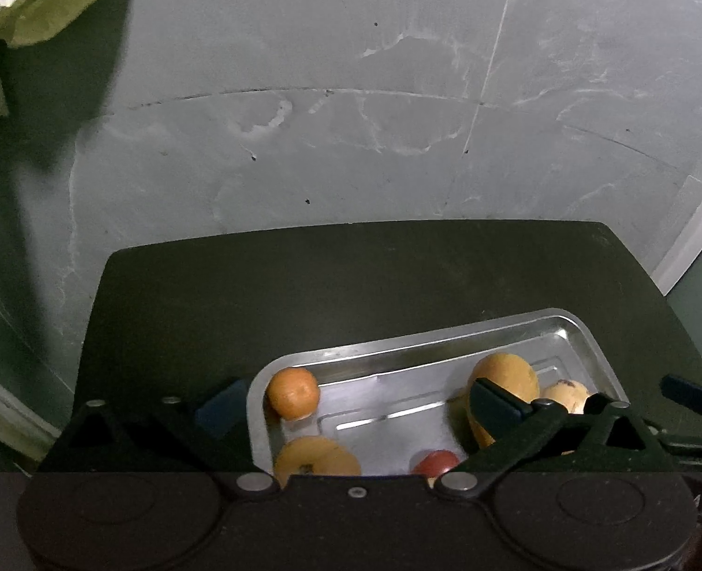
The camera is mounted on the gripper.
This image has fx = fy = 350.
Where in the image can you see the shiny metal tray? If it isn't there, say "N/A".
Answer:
(582,340)
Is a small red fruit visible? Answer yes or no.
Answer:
Yes.
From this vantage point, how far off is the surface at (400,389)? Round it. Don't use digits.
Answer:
Twenty-four centimetres.
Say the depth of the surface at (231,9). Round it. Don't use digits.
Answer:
Eighteen centimetres.
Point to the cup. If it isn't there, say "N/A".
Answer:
N/A
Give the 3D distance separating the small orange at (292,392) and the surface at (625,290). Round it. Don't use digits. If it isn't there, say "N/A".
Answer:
Forty-two centimetres.
